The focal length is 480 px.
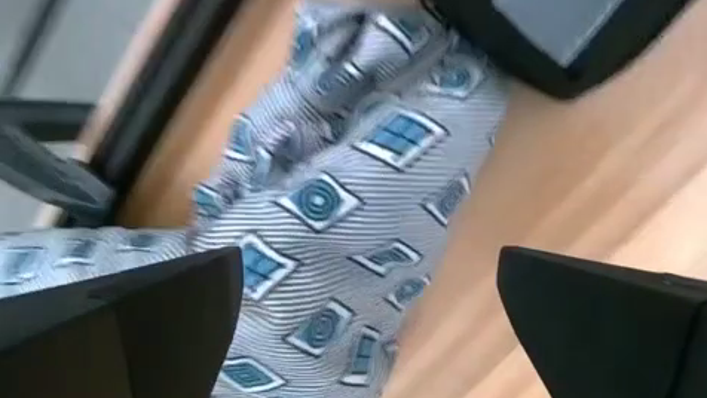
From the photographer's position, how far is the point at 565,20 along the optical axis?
0.117 meters

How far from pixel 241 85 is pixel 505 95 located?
11.8 cm

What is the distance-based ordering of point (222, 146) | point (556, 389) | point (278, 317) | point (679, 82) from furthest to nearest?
point (222, 146) > point (679, 82) > point (278, 317) > point (556, 389)

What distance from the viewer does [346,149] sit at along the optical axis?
132mm

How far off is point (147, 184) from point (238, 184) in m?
0.100

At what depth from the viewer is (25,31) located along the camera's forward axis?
136.6cm

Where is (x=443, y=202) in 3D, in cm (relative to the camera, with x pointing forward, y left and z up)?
(14.4, -2.6, -0.1)

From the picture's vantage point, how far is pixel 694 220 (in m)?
0.167

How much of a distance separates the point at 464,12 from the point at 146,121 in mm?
151

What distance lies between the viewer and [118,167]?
22.3 centimetres

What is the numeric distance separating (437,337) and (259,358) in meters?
0.088

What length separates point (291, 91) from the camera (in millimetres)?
150

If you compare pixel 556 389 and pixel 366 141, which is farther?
pixel 366 141

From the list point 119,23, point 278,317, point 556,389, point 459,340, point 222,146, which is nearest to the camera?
point 556,389

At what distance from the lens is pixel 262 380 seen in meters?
0.139

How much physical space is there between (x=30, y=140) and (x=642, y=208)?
0.258 metres

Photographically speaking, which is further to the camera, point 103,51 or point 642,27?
point 103,51

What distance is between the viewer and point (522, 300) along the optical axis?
9.7 cm

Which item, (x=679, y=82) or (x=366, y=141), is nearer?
(x=366, y=141)

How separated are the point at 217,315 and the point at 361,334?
0.066 meters

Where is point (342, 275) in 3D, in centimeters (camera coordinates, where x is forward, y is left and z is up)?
(13.5, 0.3, -2.1)

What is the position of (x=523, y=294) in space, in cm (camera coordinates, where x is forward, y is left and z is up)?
(9.6, -3.3, -1.9)

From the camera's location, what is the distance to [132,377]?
6.4 centimetres
